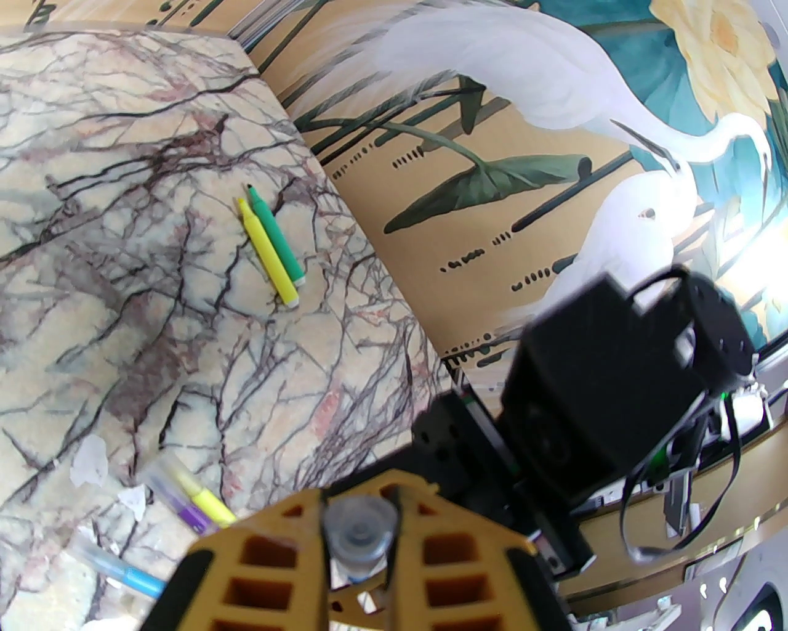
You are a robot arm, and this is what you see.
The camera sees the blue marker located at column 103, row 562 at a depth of 15.8 centimeters.
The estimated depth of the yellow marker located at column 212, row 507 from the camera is 23.4 centimeters.
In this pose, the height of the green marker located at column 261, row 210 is 1.6 centimeters.
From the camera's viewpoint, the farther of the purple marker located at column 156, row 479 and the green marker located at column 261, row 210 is the green marker.
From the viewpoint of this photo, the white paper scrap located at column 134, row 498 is 20.3 centimeters away.
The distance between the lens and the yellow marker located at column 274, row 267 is 39.6 centimeters.
